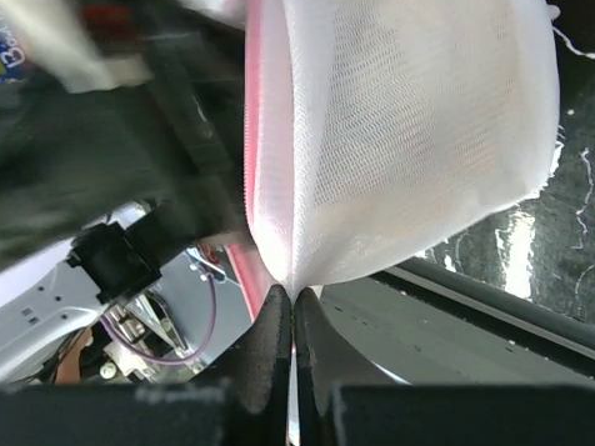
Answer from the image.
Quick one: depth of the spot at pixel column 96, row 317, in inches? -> 19.2 in
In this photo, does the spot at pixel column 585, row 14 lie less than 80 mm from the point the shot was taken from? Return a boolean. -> False
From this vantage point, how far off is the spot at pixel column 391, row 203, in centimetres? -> 13.5 cm
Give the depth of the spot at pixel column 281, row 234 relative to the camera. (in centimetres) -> 12.3 cm
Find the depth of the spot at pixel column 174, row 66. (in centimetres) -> 16.2 cm
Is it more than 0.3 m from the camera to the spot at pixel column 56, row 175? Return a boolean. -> False
